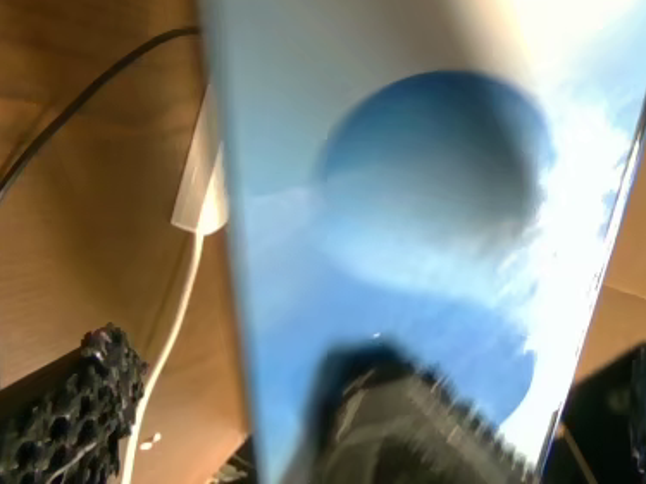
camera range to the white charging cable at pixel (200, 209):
43.1 cm.
